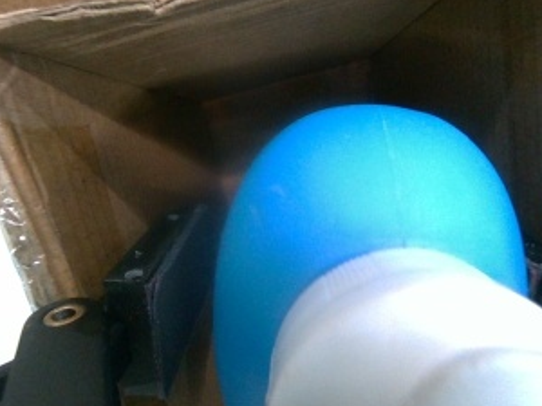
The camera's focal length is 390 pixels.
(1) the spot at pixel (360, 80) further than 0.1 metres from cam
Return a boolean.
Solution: true
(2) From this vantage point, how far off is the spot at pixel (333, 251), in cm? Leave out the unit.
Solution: 6.6
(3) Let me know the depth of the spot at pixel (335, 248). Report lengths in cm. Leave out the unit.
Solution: 6.6
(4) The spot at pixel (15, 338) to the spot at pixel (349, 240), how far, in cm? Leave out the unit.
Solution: 28.6
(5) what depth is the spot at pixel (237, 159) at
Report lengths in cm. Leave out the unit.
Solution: 22.9
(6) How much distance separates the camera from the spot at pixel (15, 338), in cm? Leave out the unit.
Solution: 26.8
